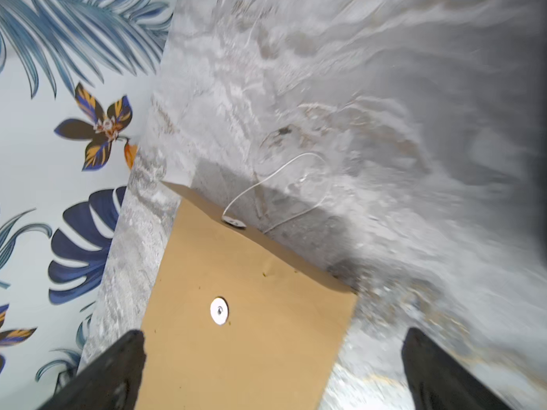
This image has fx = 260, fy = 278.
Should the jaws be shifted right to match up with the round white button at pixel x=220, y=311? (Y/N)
N
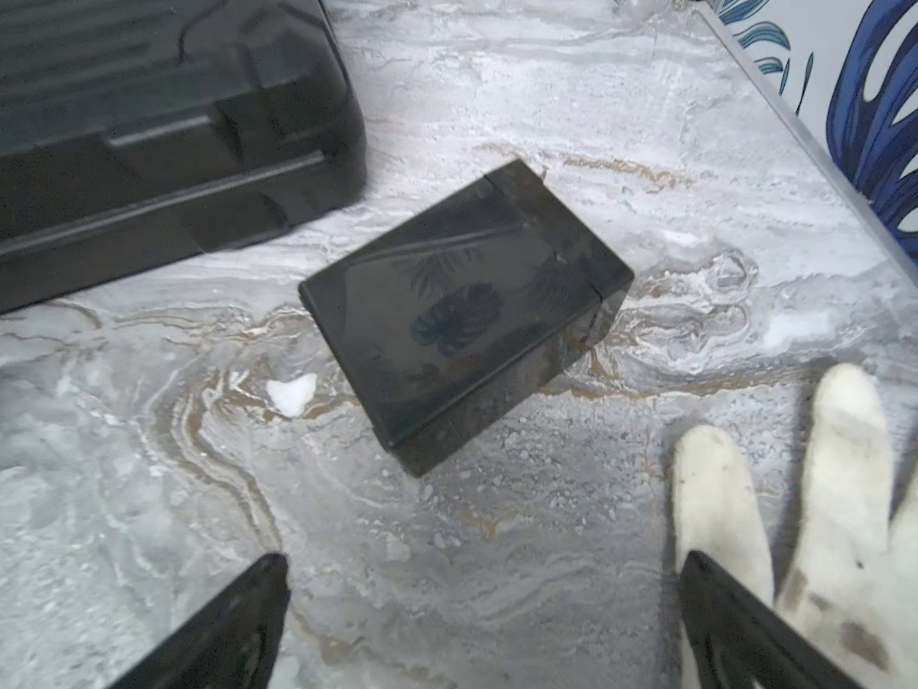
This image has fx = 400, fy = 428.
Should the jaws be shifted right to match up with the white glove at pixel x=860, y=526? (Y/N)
Y
